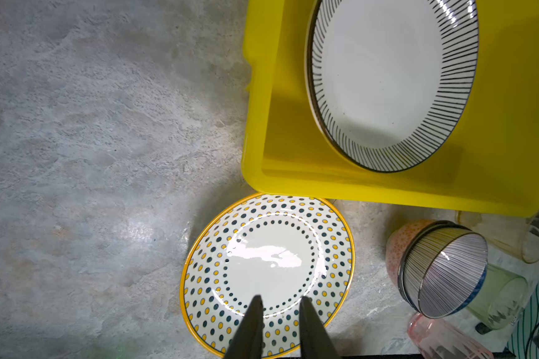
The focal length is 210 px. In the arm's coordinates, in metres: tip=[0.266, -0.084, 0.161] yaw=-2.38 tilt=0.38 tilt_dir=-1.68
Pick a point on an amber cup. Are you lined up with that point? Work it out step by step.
Amber cup: pixel (509, 232)
Where the gripper would land: (240, 209)
Offset right in the picture ≈ 0.353 m
Offset up in the picture ≈ -0.051 m
Picture right, in the arm's axes = (cos(yaw), sin(yaw)) = (cos(-2.38), sin(-2.38)) = (-0.724, -0.690)
Picture up, in the arm's axes = (-sin(yaw), cos(yaw)) = (0.690, -0.724)
Move = offset right * picture right + offset up * picture up = 0.353 * (-0.724, -0.690) + (-0.051) * (0.690, -0.724) = (-0.291, -0.207) m
Target = tip + move = (0.266, -0.084) + (-0.291, -0.207) = (-0.025, -0.291) m
Length of the move = sqrt((-0.291)^2 + (-0.207)^2) = 0.357 m
Lined up (within 0.02 m)? 0.357 >= 0.02, so no
